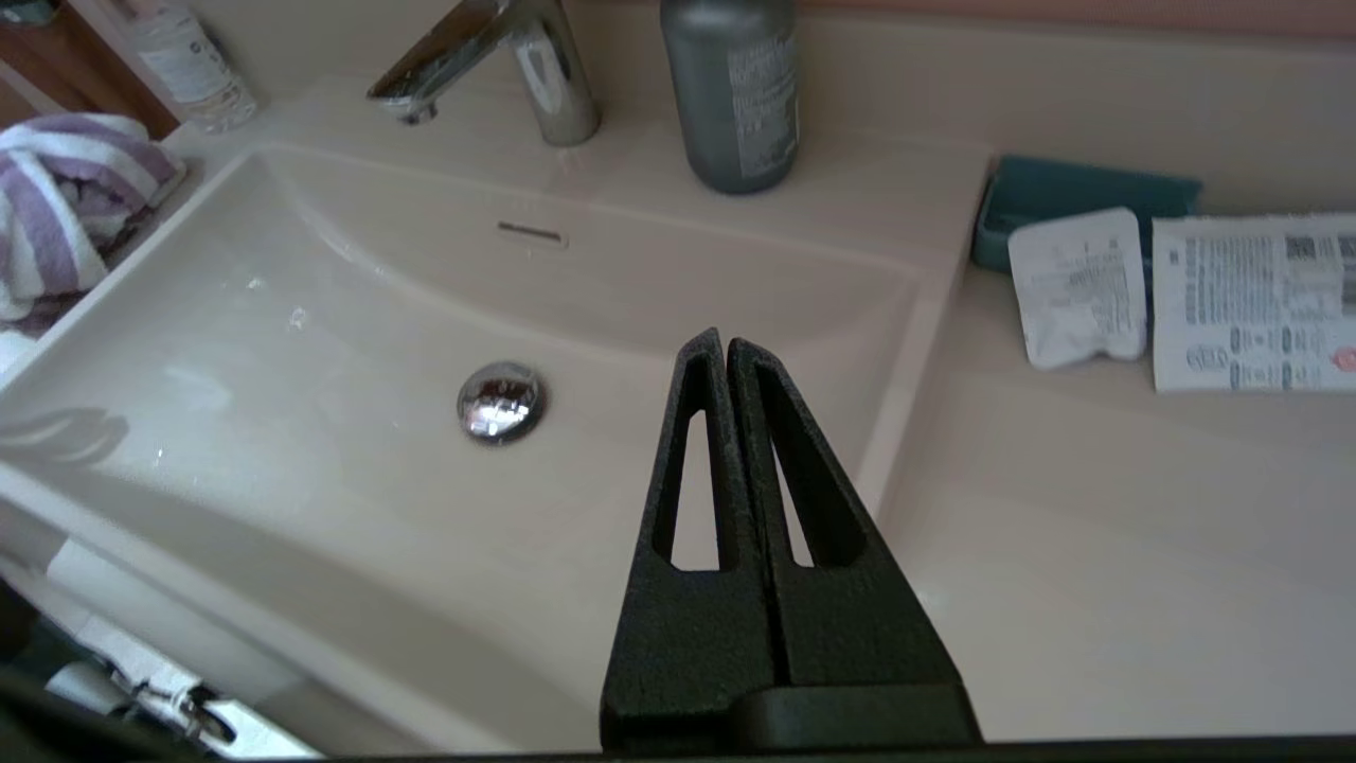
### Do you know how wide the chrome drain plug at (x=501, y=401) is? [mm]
71 mm wide.

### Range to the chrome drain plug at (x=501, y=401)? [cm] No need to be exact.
Looks like 52 cm.

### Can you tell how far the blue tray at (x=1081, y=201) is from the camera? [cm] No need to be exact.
Somewhere near 41 cm.

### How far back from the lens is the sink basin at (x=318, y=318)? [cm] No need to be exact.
The sink basin at (x=318, y=318) sits about 60 cm away.

